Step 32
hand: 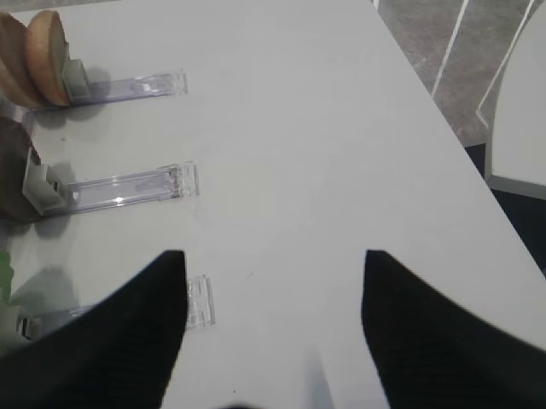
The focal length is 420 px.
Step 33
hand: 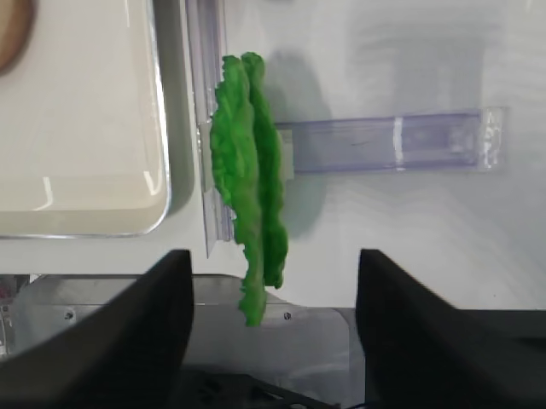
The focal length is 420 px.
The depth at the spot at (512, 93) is 0.244 meters.
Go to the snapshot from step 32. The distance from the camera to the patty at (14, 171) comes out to 0.340 meters.
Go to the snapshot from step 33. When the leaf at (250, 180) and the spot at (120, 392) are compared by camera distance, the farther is the leaf at (250, 180).
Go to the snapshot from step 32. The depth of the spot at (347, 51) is 0.526 meters.
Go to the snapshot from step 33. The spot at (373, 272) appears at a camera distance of 0.103 meters.
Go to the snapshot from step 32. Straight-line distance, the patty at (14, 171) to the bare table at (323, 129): 0.288 meters.
